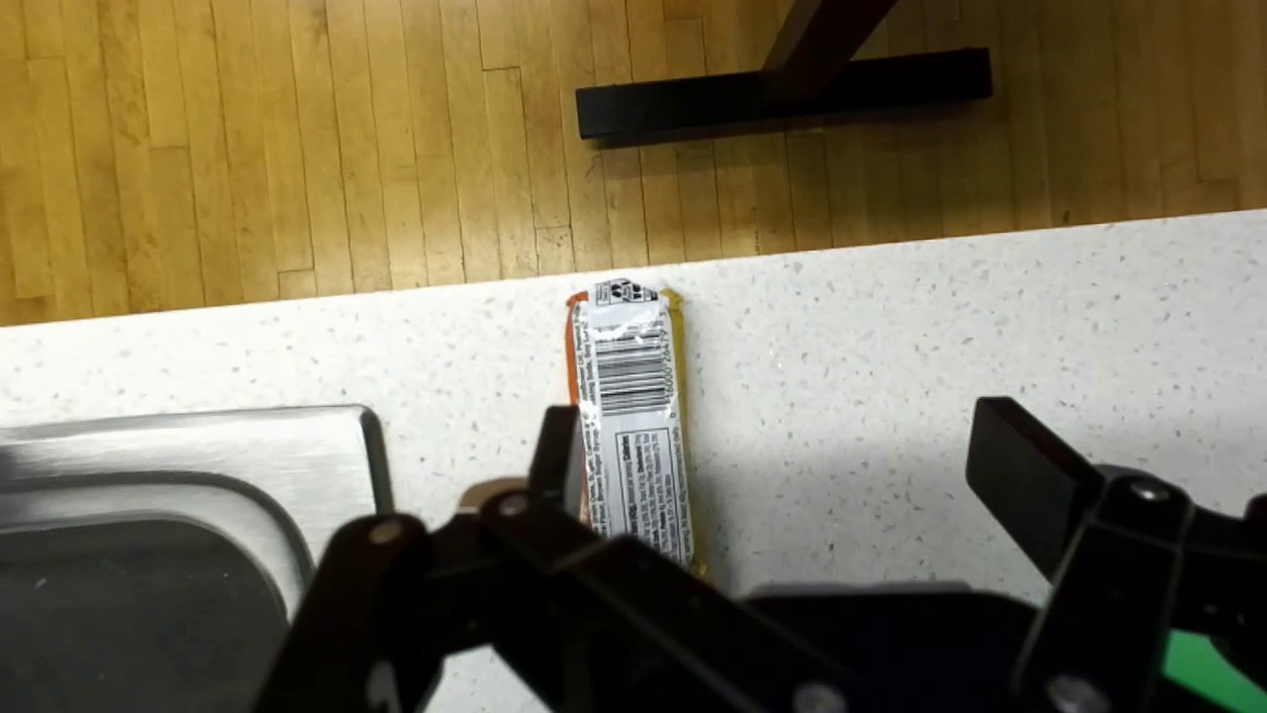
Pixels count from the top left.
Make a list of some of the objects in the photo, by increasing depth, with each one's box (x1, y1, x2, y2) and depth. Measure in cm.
1. metal sink: [0, 406, 392, 711], 28.4 cm
2. black furniture leg: [576, 0, 993, 146], 92.1 cm

